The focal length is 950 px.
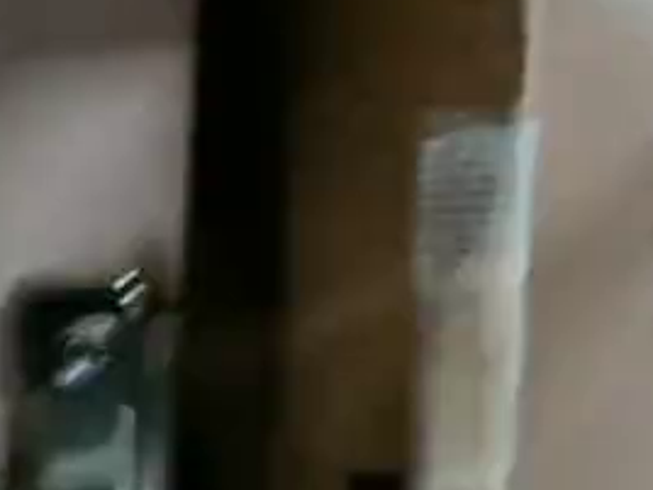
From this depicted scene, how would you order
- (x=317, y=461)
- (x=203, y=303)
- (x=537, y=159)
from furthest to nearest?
(x=537, y=159)
(x=203, y=303)
(x=317, y=461)

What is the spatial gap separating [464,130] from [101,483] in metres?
0.081

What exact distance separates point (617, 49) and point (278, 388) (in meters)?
0.288

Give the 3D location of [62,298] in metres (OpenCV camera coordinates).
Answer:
(-0.042, 0.008, 0.147)

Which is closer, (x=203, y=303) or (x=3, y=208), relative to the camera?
(x=3, y=208)

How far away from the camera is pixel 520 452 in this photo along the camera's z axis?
0.444m

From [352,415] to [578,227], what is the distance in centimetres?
27.9

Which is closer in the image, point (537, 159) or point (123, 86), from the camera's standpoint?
point (123, 86)

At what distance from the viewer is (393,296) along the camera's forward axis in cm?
16.3

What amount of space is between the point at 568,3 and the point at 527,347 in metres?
0.147

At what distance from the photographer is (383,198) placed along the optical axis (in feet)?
0.538

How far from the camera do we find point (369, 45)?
166 mm

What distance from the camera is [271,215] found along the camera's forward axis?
188mm

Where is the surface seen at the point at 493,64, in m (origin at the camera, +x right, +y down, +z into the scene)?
(0.026, -0.029, 0.154)

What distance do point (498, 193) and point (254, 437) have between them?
69 mm

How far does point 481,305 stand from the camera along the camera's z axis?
160mm

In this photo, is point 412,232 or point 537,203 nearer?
point 412,232

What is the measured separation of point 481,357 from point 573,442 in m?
0.315

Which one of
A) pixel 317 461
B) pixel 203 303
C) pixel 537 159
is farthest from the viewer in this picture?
pixel 537 159

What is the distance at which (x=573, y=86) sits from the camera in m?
0.405

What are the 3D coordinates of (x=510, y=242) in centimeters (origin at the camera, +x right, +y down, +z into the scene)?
(3.0, -0.1, 16.0)

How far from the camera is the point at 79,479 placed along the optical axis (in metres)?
0.147

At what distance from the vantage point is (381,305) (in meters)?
0.165
